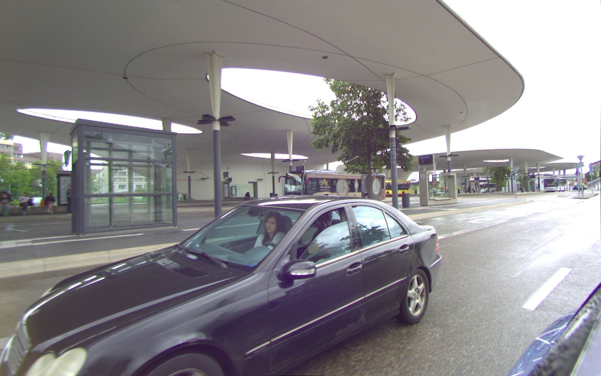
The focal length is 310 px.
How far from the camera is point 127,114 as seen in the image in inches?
891

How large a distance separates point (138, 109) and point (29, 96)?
5.75m

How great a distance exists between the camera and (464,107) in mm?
23868

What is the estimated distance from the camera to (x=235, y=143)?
36541 millimetres

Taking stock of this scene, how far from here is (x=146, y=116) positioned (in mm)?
23317

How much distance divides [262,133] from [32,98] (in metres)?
17.7

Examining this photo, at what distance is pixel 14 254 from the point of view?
599 cm

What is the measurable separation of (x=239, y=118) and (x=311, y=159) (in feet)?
109

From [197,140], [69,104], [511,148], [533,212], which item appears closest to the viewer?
[533,212]

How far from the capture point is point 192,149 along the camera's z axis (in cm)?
3945

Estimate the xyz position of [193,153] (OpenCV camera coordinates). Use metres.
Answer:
(-14.34, -4.11, 43.31)

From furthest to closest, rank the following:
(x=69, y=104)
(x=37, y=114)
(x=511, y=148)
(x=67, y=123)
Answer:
(x=511, y=148)
(x=67, y=123)
(x=37, y=114)
(x=69, y=104)

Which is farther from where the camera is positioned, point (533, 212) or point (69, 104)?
point (69, 104)

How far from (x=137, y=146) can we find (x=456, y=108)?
22813 mm

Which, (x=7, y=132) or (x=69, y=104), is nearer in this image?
(x=69, y=104)

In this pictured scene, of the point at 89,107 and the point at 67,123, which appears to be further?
the point at 67,123

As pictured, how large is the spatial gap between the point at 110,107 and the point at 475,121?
102 ft

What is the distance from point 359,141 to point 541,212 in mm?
11711

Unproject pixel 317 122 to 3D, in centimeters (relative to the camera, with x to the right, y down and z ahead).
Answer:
(143, -408, 2131)

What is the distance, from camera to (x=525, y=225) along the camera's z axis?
11.8 m

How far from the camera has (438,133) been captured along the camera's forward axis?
34150 mm

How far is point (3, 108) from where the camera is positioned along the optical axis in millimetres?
21621

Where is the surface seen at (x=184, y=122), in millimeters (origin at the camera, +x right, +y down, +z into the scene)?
(-9164, -4912, 25392)
